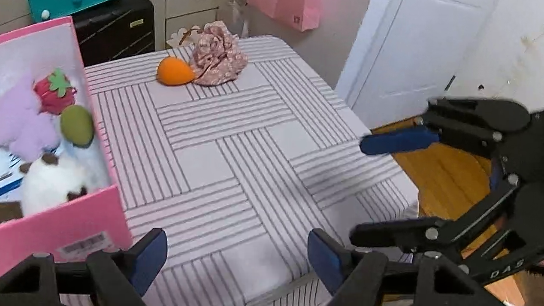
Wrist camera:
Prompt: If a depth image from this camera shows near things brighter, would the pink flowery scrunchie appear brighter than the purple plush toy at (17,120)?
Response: no

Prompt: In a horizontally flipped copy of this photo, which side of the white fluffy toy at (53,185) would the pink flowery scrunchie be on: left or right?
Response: left

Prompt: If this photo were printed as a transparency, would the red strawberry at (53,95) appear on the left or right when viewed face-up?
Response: left

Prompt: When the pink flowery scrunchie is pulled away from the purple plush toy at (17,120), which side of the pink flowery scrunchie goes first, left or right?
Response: right

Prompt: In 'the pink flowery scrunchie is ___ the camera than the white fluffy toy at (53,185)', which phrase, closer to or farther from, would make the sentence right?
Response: farther from

